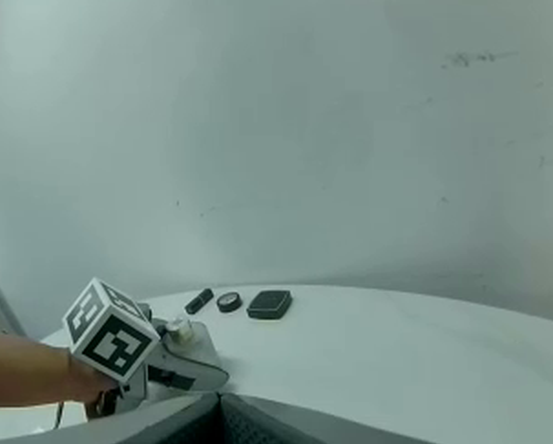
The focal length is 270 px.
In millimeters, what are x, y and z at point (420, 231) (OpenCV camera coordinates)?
(230, 10, 429)

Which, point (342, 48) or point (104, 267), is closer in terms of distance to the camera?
point (342, 48)

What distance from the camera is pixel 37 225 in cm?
91.1

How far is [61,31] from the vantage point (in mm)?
542

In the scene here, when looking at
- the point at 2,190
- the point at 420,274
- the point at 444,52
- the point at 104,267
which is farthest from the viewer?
the point at 2,190

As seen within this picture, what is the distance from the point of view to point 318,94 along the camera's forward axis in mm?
420

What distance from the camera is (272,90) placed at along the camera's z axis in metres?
0.442

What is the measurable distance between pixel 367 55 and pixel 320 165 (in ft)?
0.585

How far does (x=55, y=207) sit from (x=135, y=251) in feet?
1.418

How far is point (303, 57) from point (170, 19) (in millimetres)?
272

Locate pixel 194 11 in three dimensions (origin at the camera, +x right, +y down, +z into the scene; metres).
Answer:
(-0.130, -0.384, 0.433)

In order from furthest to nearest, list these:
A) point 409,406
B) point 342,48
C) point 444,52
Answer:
1. point 342,48
2. point 444,52
3. point 409,406

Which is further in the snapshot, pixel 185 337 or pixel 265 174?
pixel 265 174

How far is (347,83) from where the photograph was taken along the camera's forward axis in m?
0.400

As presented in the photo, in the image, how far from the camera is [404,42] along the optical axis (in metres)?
0.352

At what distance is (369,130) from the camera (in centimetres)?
41.2

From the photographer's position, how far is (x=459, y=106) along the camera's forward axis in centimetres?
35.4

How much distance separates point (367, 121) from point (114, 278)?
2.782 ft

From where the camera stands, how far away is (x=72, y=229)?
808 millimetres

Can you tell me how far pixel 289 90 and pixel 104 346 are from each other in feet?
1.429

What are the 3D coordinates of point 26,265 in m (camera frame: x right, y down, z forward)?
(-1.363, 0.198, 1.126)

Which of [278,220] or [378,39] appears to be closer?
[378,39]

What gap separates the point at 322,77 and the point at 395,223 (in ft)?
0.821
